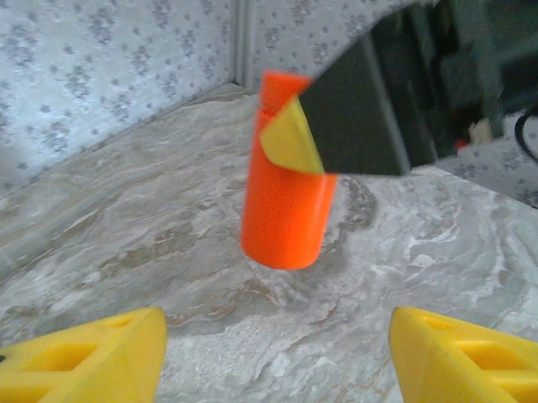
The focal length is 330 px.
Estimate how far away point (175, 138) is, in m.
0.569
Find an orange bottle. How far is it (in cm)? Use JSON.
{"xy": [287, 209], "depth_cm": 18.3}
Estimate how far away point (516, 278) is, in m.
0.427
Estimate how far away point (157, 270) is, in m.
0.381
